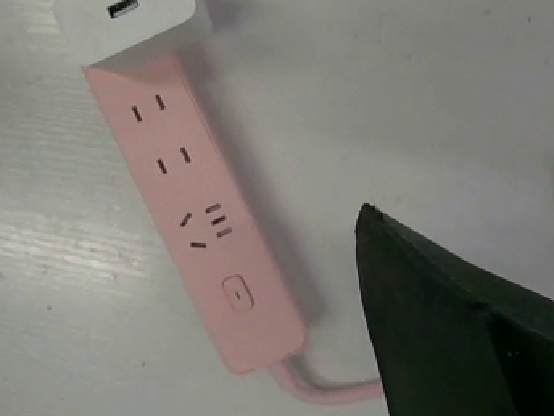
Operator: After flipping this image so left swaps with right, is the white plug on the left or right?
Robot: Right
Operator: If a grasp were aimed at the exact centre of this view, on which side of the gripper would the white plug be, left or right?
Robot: Left
